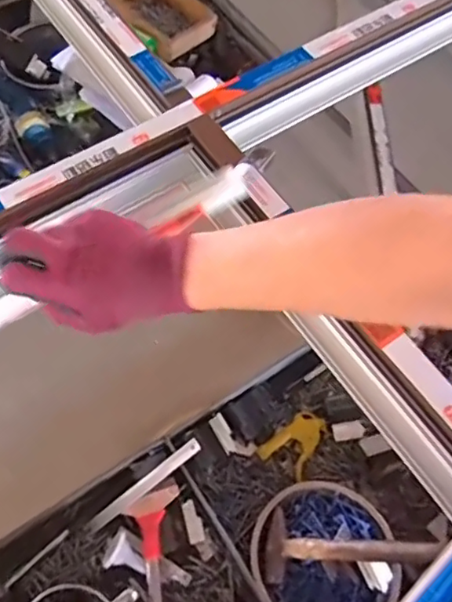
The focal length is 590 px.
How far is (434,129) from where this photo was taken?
3.748ft

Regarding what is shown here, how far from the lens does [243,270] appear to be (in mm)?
473

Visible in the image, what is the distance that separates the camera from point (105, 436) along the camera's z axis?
1.480m

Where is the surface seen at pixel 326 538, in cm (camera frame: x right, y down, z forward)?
(14.6, 34.5, 91.9)

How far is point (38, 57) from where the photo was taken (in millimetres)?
1235

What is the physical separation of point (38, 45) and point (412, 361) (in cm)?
109.9

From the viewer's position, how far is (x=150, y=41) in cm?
121.9

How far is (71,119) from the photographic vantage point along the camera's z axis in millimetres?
1232

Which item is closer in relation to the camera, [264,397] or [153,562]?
[153,562]

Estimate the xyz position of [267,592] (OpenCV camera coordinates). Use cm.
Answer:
(5.6, 40.7, 88.3)

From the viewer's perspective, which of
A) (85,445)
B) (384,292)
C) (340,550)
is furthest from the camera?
(85,445)

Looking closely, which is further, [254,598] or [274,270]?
[254,598]

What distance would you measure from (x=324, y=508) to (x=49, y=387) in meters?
0.758

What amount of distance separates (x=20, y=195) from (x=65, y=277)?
0.478 feet

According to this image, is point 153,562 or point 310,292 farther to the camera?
point 153,562

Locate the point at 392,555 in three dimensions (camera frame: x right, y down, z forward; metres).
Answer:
(0.214, 0.326, 0.819)

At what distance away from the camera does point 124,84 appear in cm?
69.6

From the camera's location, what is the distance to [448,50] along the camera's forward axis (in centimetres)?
102.2

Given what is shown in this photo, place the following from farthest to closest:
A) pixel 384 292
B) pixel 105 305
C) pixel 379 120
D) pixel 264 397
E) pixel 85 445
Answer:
1. pixel 85 445
2. pixel 379 120
3. pixel 264 397
4. pixel 105 305
5. pixel 384 292

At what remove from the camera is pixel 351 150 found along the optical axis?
1251 millimetres

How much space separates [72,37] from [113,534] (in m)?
0.722

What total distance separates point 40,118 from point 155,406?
739mm

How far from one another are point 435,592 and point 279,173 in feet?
4.047
